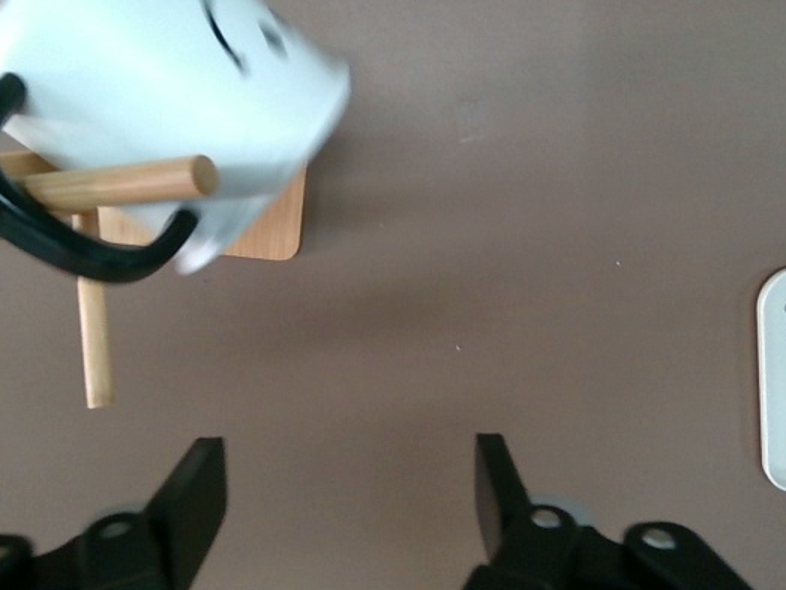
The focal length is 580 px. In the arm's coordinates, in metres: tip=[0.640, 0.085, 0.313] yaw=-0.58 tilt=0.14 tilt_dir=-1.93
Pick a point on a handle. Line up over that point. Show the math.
Handle: pixel (15, 218)
Spot straight below the gripper: (363, 232)
Offset right in the image ≈ -0.080 m
Offset up in the image ≈ 0.073 m
Image right, in the arm's axes = (cos(yaw), sin(yaw)) = (cos(-0.58), sin(-0.58)) = (0.836, -0.548)
Image up, in the arm's axes = (-sin(yaw), cos(yaw)) = (0.548, 0.836)
Move = offset right · image right + offset up · image up = -0.080 · (0.836, -0.548) + 0.073 · (0.548, 0.836) = (-0.027, 0.105) m
Target = tip + move = (0.640, 0.085) + (-0.027, 0.105) = (0.613, 0.190) m
Distance to move = √((-0.027)² + 0.105²) = 0.108 m
Lined up already (within 0.02 m)? 0.108 ≥ 0.02, so no
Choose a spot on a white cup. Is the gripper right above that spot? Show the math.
White cup: pixel (149, 57)
Spot straight below the gripper: (363, 232)
Offset right in the image ≈ -0.052 m
Offset up in the image ≈ 0.112 m
Image right, in the arm's axes = (cos(yaw), sin(yaw)) = (cos(-0.58), sin(-0.58)) = (0.836, -0.548)
Image up, in the arm's axes = (-sin(yaw), cos(yaw)) = (0.548, 0.836)
Move = offset right · image right + offset up · image up = -0.052 · (0.836, -0.548) + 0.112 · (0.548, 0.836) = (0.018, 0.122) m
Target = tip + move = (0.640, 0.085) + (0.018, 0.122) = (0.658, 0.207) m
Distance to move = √(0.018² + 0.122²) = 0.123 m
Lined up (within 0.02 m)? 0.123 ≥ 0.02, so no
